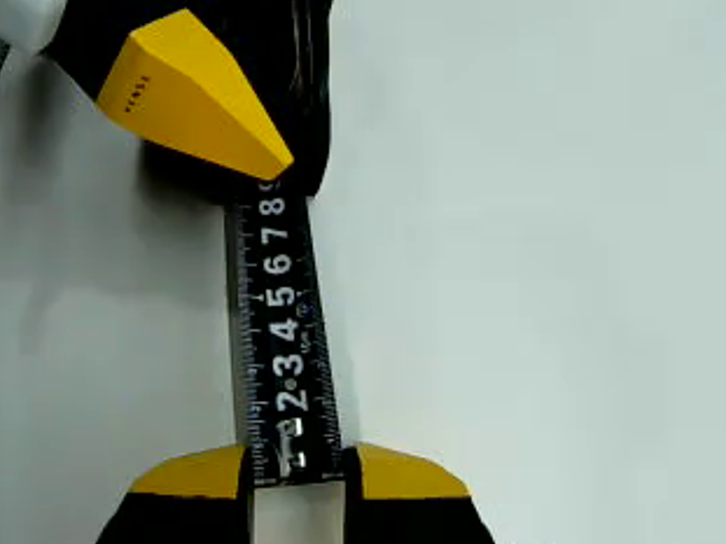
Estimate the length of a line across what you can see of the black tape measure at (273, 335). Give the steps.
Physical size ≈ 2.4 cm
Edges: (231, 340), (324, 329)
Size in the image = √((324 − 231)² + (340 − 329)²) = 94 px
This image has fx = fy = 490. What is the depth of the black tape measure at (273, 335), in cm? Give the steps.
Depth = focal length × physical size / size in the image = 490 × 2.4 / 94 = 12.5 cm
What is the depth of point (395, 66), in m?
0.198
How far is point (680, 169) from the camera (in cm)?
16.5
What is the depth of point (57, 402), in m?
0.133
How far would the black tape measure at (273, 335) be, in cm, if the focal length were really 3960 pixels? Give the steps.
Depth = focal length × physical size / size in the image = 3960 × 2.4 / 94 = 101.1 cm
